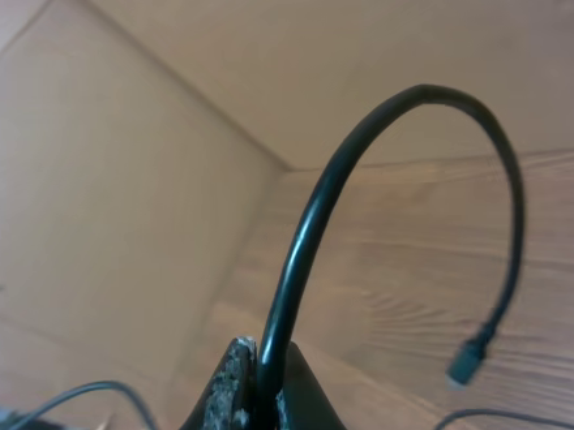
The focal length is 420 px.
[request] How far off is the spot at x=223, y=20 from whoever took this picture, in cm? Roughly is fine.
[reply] about 67 cm
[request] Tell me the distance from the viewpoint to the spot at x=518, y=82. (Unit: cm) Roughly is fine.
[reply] about 51 cm
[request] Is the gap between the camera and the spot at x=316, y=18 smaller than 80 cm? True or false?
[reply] true
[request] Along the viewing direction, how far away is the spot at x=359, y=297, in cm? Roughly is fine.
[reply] about 71 cm
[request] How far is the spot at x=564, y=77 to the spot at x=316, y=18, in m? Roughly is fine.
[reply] about 0.31 m
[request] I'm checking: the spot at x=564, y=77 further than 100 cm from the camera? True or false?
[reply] false
